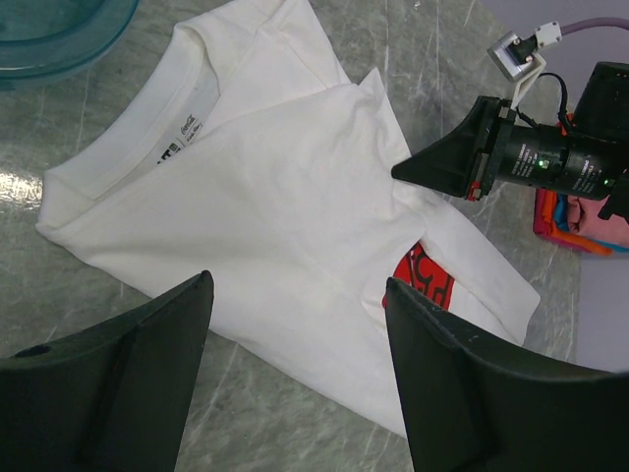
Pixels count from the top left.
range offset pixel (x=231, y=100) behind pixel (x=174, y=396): 21.0 centimeters
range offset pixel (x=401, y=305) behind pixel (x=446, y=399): 4.1 centimeters
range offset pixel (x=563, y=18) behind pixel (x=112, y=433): 50.4 centimeters
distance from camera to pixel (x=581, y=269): 79.8 centimeters
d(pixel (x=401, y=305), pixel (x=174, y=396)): 7.4 centimeters
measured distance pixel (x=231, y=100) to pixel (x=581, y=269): 81.1 centimeters
